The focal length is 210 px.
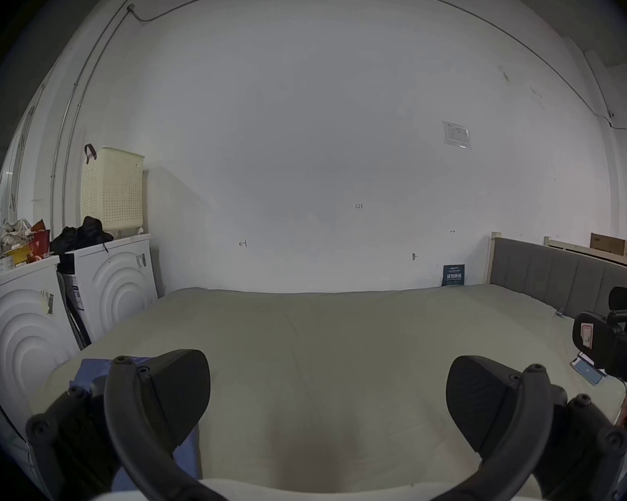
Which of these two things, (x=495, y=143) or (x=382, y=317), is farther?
(x=495, y=143)

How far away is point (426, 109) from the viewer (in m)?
1.019

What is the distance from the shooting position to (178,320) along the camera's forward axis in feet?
2.519

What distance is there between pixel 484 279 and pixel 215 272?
5.860ft

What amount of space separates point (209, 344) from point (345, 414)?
0.487m

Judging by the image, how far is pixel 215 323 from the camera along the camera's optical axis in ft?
2.519

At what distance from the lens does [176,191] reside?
44.48 inches

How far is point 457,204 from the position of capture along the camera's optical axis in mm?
1111

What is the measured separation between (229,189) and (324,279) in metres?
0.748

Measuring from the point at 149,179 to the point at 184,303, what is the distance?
884 mm

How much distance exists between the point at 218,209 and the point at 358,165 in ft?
2.718

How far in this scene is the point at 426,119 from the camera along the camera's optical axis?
1.032m

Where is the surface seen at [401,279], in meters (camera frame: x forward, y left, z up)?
(1.187, -0.524, -0.175)

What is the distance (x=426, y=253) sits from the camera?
116.2 centimetres

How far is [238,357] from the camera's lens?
0.565 m

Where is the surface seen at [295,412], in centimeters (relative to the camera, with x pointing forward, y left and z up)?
(36.8, 4.5, -34.5)

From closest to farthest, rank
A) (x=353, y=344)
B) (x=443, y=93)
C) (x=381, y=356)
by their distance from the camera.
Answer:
(x=381, y=356) < (x=353, y=344) < (x=443, y=93)

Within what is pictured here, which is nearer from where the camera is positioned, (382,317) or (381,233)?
(382,317)

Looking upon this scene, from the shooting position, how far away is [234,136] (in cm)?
107.5

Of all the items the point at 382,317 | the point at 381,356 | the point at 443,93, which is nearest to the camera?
the point at 381,356

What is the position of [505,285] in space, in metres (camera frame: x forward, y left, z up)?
(0.914, -1.146, -0.204)

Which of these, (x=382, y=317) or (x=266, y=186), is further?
(x=266, y=186)

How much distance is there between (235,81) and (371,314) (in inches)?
60.05
